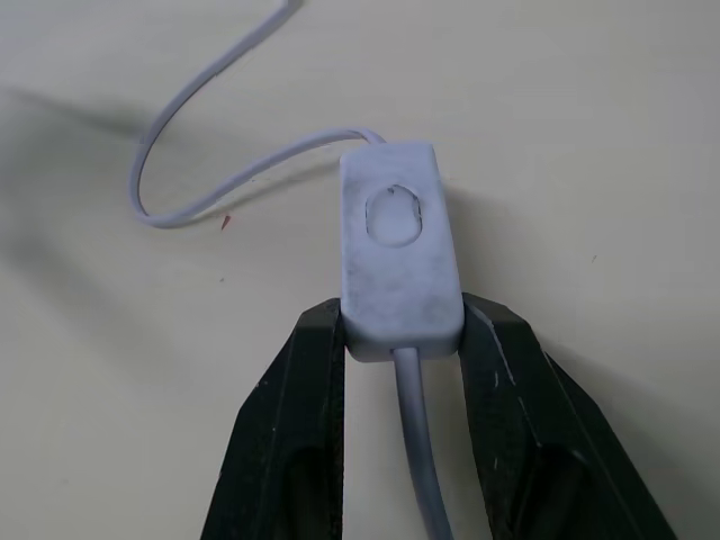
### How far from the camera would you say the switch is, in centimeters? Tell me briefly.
Approximately 9.5cm.

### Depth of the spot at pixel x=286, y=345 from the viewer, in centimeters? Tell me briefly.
About 7.6cm from the camera.

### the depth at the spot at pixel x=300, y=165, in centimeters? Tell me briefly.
Depth: 16.8cm.

